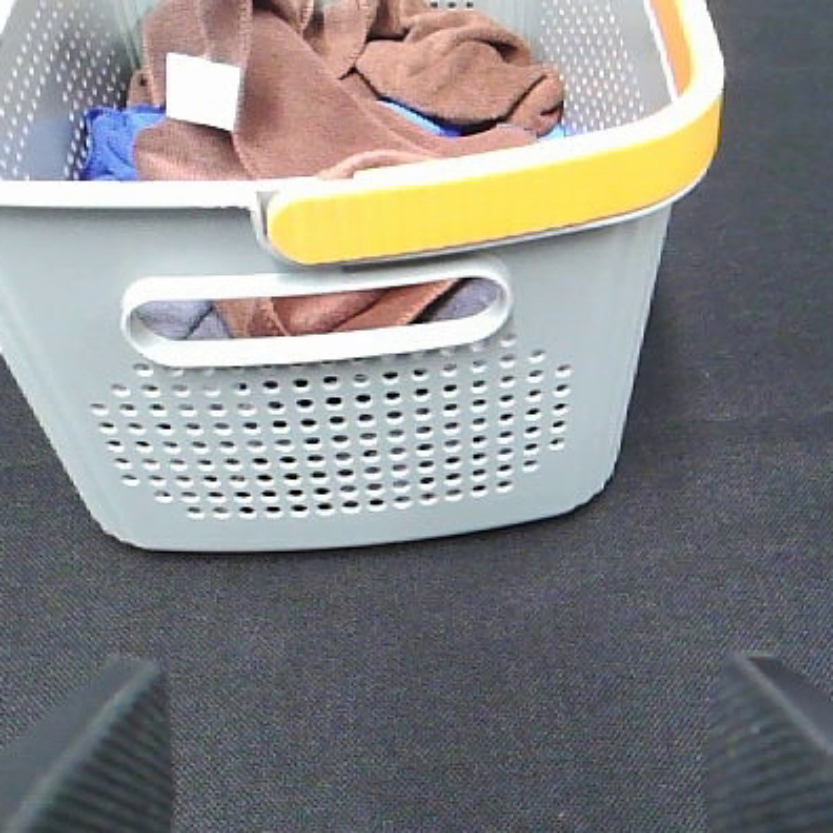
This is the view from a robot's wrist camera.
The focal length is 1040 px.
<question>how far the small white tag near (202, 89) from gripper fingers
Answer in m. Answer in JSON.</question>
<answer>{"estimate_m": 0.392}</answer>
<question>State the lateral offset of the grey perforated basket near (478, 421) with respect to the gripper tips. Answer in m. Answer in JSON. Positive means right.</question>
<answer>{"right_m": 0.019}</answer>
<question>How far must the jaws travel forward to reach the level of the grey perforated basket near (478, 421)? Answer in m. Answer in JSON.</question>
<answer>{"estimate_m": 0.260}</answer>
